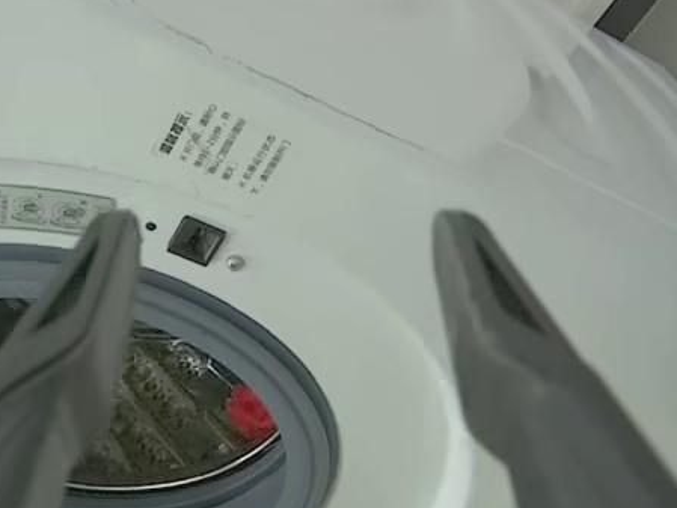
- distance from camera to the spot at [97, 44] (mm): 266
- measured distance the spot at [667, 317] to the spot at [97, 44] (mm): 293
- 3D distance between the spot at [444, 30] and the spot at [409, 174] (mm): 200
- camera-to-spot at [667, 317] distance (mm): 376
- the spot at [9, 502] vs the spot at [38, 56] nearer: spot at [9, 502]
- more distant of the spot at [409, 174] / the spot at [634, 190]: spot at [634, 190]
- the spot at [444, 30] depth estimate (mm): 474
